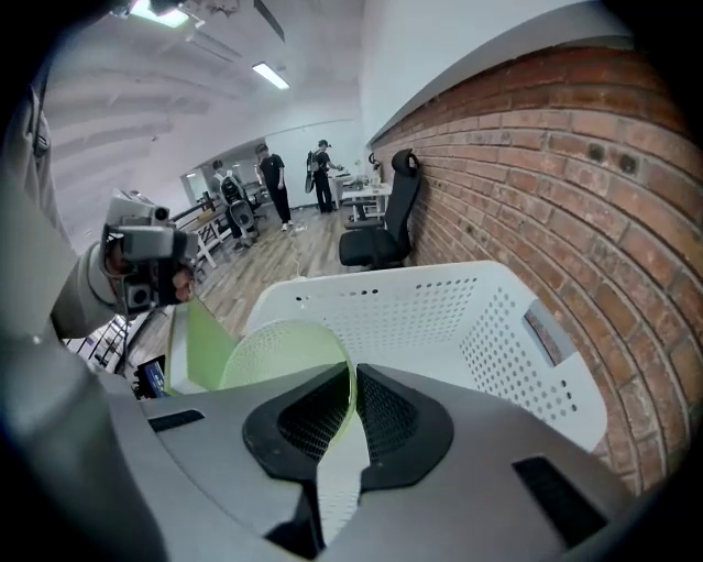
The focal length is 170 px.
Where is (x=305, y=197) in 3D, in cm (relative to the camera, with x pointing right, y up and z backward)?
(-122.5, 221.9, -404.9)

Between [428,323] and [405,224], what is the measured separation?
0.994m

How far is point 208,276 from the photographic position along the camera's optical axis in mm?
2269

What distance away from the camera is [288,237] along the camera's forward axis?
2.956m

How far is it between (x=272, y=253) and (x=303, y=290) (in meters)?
2.626

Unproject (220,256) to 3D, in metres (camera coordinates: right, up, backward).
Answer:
(-2.602, 0.486, -2.790)

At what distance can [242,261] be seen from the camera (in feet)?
8.111

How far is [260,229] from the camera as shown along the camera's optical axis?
360.3 centimetres

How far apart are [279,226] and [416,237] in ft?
10.688

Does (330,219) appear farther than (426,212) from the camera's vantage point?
Yes

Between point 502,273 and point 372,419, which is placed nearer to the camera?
point 372,419

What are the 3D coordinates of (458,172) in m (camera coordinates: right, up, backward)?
(0.473, 0.486, -0.585)

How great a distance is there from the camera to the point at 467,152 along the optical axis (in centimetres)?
48.9

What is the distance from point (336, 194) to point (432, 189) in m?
3.517

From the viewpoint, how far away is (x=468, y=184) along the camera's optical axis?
0.541 metres

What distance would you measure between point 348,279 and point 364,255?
3.472 feet

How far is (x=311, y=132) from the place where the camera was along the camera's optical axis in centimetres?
308.6

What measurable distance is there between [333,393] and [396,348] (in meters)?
0.267

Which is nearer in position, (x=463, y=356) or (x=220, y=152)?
(x=463, y=356)

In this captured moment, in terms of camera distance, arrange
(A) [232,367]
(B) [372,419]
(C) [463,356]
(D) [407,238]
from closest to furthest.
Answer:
1. (B) [372,419]
2. (A) [232,367]
3. (C) [463,356]
4. (D) [407,238]

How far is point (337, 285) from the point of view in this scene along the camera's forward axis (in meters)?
0.223

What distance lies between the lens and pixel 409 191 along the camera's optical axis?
0.977 meters

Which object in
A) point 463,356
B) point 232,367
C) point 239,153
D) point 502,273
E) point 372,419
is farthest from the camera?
point 239,153
